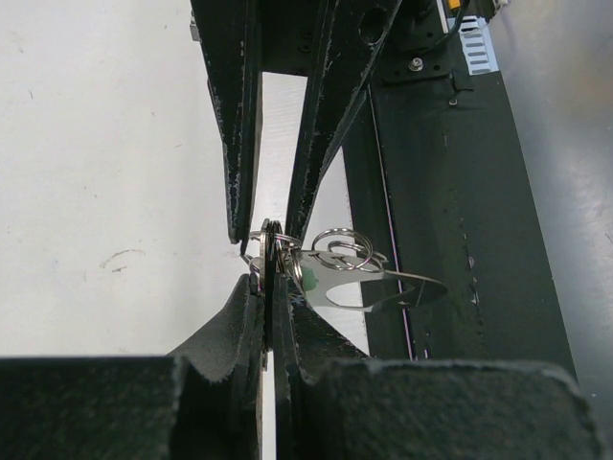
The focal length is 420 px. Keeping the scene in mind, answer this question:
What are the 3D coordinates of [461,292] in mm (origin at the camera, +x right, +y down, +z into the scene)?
(134, 55, 372)

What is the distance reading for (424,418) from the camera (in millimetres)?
32

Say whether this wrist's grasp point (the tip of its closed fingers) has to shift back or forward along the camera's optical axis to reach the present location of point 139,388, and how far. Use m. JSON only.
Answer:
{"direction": "back", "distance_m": 0.117}

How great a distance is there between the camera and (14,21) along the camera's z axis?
0.48 metres

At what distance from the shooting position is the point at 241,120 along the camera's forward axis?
129 millimetres

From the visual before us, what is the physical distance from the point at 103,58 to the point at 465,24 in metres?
0.39

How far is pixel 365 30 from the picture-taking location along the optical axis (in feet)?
0.39

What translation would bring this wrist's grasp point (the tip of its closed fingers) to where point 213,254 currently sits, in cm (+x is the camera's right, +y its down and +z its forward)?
(-7.8, 0.3, 24.4)

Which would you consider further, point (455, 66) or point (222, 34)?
point (455, 66)

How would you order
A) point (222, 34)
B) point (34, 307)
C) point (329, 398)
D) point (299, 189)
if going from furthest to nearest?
point (34, 307)
point (299, 189)
point (222, 34)
point (329, 398)

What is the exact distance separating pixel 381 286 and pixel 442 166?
0.421 ft

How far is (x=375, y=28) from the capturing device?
4.64 inches

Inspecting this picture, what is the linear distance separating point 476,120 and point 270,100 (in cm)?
20.4

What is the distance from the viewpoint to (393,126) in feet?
1.36

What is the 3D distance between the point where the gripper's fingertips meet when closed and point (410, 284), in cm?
25.2

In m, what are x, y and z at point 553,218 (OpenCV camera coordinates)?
(0.221, -0.011, 0.386)

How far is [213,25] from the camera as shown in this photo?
117 mm

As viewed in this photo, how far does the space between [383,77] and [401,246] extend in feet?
0.57

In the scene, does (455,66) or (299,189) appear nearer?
(299,189)

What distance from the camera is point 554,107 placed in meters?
0.41

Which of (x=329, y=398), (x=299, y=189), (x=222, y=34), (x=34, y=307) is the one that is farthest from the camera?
(x=34, y=307)

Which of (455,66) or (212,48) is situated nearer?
(212,48)

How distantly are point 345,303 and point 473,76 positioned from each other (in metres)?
0.26

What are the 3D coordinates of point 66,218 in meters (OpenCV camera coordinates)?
(-0.248, -0.011, 0.411)

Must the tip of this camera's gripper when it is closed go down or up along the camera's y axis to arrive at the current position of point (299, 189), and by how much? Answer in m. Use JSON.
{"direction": "up", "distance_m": 0.034}

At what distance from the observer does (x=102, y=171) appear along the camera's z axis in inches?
16.65

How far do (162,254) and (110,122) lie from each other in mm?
164
